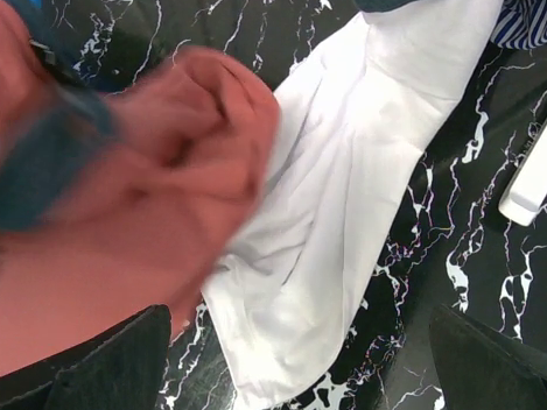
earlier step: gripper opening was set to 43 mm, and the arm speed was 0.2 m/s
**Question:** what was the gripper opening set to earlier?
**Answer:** the gripper opening was set to 43 mm.

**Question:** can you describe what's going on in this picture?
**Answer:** a reddish piece of fabric with a dark teal band is on the left, blurred, next to a white piece of fabric in the middle. they're over a black surface with white marble-like veins, and dark gripper fingers show at the bottom corners. there's also a bit of striped fabric at the top right and a white object at the right edge.

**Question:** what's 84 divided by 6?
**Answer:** 84 divided by 6 is 14.

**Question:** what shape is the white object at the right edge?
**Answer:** a bar with rounded corners

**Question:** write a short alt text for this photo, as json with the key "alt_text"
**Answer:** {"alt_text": "a blurry reddish cloth and a white cloth above a black marble-patterned surface, with dark gripper fingers at the bottom corners"}

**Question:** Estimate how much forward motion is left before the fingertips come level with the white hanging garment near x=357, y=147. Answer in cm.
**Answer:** approximately 24.7 centimeters

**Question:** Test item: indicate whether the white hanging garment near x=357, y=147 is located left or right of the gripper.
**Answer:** right

